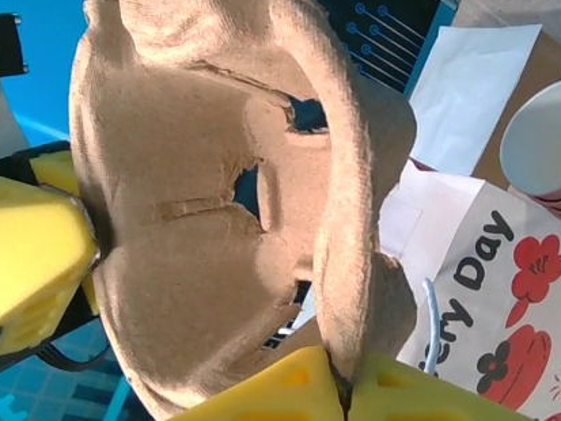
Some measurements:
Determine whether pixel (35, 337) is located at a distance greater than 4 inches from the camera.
Yep
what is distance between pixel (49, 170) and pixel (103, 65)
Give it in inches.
About 2.4 inches
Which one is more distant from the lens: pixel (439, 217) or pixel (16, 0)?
Pixel (16, 0)
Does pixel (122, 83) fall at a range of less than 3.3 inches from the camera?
Nope
